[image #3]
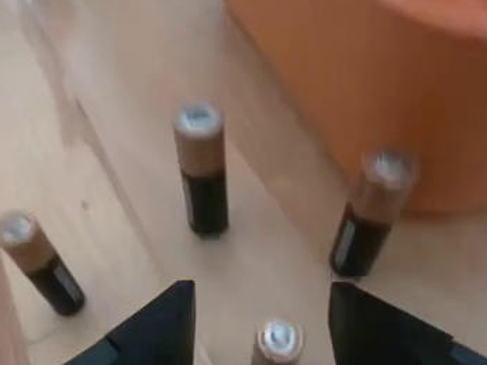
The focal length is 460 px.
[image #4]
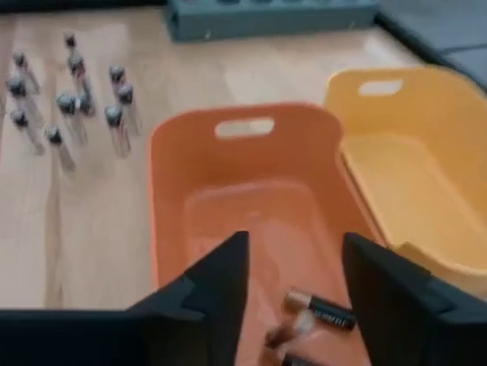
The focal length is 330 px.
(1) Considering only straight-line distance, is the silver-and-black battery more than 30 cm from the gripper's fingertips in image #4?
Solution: Nope
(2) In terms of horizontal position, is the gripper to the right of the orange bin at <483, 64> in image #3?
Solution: Nope
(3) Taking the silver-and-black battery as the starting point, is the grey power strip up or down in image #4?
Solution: up
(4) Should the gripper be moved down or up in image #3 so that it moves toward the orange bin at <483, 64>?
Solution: up
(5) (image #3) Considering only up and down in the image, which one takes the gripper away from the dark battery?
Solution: down
